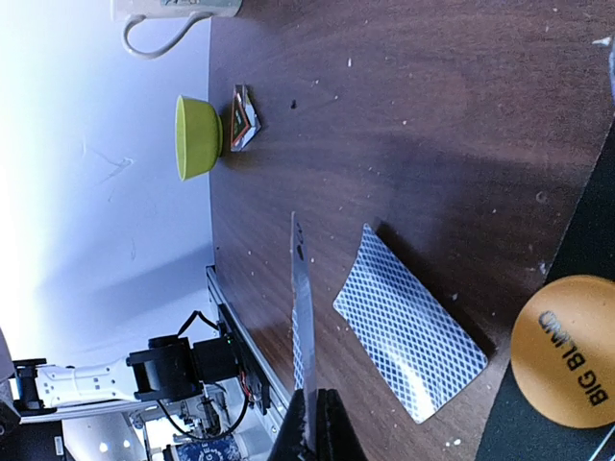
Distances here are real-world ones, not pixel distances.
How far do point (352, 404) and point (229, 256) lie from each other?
0.943 feet

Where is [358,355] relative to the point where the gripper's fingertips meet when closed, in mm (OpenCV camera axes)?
(26, 21, 90)

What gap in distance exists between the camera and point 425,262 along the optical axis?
130mm

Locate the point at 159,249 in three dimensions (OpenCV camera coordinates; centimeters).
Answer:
(-28.1, 3.9, 55.4)

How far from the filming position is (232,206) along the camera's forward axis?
1.255 feet

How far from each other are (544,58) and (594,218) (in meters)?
0.049

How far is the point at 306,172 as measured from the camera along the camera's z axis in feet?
0.692

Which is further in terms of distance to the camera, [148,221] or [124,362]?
[148,221]

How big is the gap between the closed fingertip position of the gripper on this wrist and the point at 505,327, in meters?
0.069

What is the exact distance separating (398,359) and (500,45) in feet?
0.450

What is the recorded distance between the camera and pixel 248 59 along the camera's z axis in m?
0.286

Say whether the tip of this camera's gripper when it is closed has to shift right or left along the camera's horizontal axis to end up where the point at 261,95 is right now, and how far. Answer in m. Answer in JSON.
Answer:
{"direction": "left", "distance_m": 0.045}

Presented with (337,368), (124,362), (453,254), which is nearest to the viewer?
(453,254)

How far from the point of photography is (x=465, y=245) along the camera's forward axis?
110 millimetres

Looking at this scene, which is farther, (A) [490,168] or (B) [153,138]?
(B) [153,138]

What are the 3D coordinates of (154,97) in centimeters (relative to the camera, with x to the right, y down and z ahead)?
(-26.2, -21.6, 46.9)

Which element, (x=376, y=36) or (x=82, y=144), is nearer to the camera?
(x=376, y=36)

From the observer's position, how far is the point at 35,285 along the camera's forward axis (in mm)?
455

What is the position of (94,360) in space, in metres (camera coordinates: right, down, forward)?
(-0.467, 0.285, 0.554)

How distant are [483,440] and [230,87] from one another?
387mm

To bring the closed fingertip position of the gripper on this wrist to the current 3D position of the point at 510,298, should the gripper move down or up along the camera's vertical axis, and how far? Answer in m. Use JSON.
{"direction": "up", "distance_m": 0.031}

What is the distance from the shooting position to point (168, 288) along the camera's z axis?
1.925 ft

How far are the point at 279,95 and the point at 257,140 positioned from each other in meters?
0.062

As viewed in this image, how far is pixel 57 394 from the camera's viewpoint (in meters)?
0.326

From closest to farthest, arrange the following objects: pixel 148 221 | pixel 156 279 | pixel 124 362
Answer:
pixel 124 362 → pixel 148 221 → pixel 156 279

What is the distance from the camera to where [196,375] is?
15.32 inches

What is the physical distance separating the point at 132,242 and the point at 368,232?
0.512 meters
